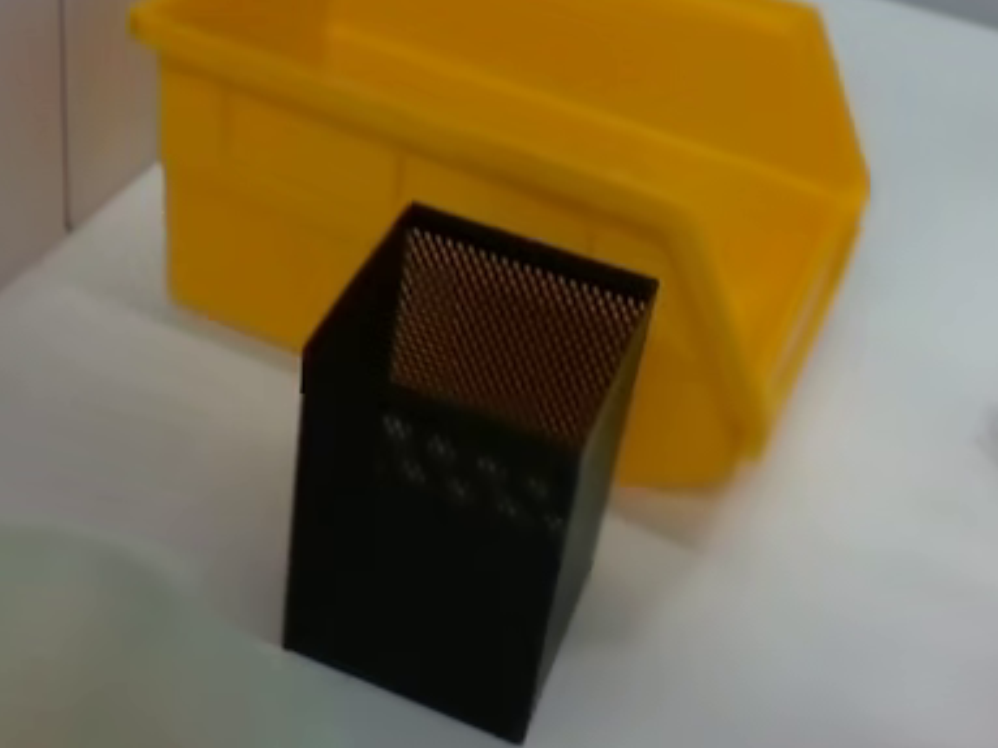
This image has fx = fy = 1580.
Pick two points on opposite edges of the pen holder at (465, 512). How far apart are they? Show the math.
Actual size ≈ 12.8 cm
Edges: (375, 683), (518, 237)
Apparent size = √((518 - 375)² + (683 - 237)²) = 468 px
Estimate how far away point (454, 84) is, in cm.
59.8
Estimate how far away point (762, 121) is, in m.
0.550
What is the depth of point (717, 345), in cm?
44.7
